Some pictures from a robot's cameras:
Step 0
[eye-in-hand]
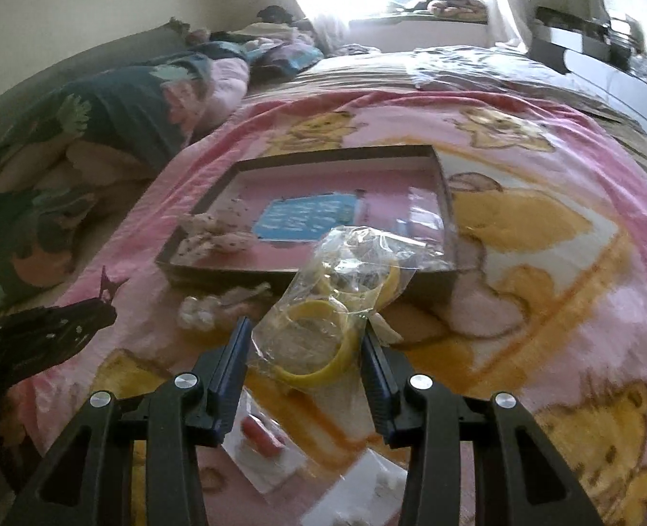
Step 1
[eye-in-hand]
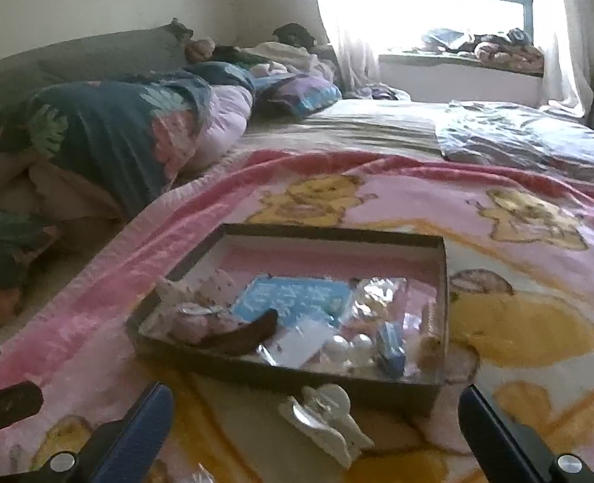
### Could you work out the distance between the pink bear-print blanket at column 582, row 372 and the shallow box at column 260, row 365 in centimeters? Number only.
29.6

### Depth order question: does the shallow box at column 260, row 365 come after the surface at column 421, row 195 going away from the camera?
no

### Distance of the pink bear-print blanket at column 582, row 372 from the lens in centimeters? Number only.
23.9

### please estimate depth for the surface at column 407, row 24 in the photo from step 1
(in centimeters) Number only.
255.8

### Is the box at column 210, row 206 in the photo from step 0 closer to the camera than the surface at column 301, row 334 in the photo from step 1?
no

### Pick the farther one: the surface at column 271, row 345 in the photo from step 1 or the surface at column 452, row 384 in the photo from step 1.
surface at column 271, row 345 in the photo from step 1

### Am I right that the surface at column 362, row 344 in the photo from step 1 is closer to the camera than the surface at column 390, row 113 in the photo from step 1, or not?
yes

